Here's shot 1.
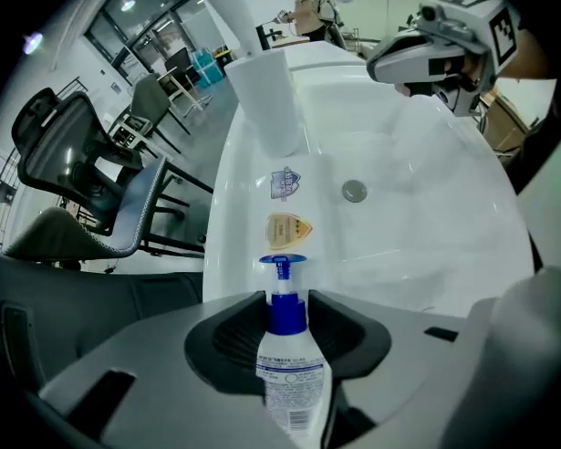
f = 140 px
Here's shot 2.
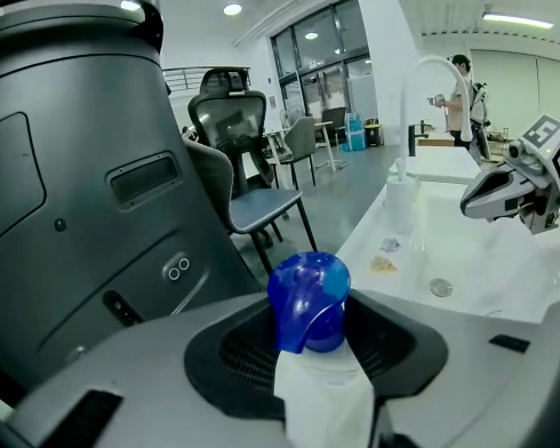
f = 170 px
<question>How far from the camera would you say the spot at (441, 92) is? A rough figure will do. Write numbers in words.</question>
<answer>One thousand nine hundred twenty millimetres</answer>
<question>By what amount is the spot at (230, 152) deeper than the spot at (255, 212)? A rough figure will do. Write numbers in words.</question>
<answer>Two hundred fifty-four millimetres</answer>
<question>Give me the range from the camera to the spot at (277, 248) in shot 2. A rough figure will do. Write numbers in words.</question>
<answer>One thousand two hundred fifteen millimetres</answer>
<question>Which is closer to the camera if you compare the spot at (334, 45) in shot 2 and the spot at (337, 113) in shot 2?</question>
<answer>The spot at (337, 113) in shot 2</answer>
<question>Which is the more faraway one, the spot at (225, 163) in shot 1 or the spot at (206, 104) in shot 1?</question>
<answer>The spot at (206, 104) in shot 1</answer>
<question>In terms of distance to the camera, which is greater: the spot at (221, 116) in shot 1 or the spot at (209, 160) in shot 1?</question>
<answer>The spot at (221, 116) in shot 1</answer>
